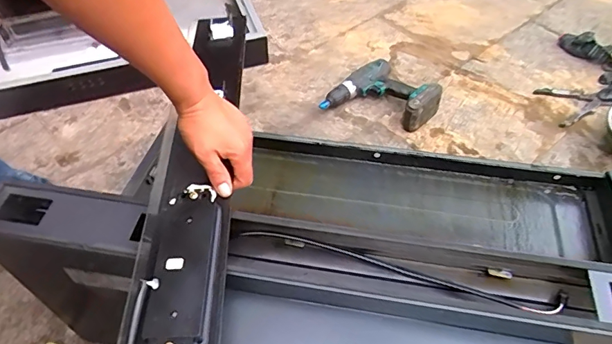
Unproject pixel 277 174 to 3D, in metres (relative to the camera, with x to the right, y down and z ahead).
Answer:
(-0.059, 0.004, 0.965)

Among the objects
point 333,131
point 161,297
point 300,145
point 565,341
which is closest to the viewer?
point 161,297

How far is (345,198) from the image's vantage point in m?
0.939

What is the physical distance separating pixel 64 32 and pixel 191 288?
3.389 feet

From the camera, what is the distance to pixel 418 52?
1294 millimetres

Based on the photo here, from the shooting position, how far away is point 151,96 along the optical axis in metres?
1.105

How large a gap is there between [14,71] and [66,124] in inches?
8.72

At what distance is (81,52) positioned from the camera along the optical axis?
115.4 cm

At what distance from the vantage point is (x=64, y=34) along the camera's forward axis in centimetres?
117.4

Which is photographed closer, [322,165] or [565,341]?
[565,341]

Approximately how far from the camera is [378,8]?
4.469 ft

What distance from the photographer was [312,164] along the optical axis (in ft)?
3.223

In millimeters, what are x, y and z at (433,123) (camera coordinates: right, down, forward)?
(307, -116, 1135)

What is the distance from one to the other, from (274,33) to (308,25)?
0.355 feet

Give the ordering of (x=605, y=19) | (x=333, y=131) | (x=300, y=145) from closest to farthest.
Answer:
(x=300, y=145) → (x=333, y=131) → (x=605, y=19)

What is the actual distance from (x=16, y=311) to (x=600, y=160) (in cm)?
124.6

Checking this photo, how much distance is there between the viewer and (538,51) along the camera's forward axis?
4.532 ft

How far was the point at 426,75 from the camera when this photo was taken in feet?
3.998

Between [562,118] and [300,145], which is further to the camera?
[562,118]

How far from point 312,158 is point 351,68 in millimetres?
350

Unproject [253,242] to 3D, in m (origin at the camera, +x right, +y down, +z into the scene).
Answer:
(-0.062, 0.082, 0.536)

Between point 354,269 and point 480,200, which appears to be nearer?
point 354,269

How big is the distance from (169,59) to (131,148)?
645 mm
